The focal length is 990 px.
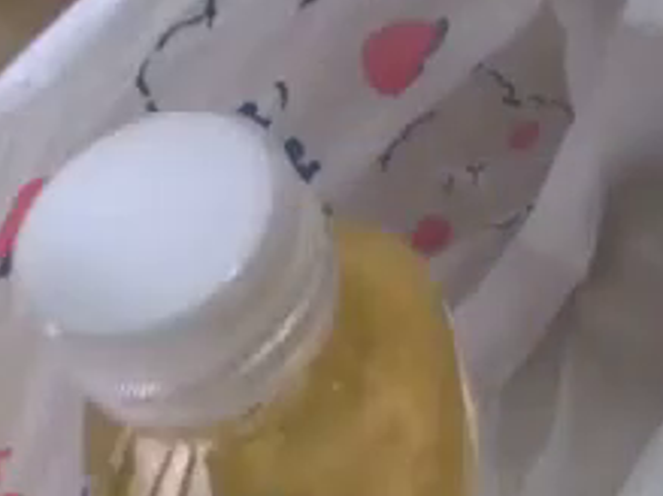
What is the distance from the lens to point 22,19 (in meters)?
0.470

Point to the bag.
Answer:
[634,192]

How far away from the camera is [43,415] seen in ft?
0.799

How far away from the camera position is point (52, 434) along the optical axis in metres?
0.245

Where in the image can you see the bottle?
(283, 452)

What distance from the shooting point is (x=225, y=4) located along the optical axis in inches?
8.87
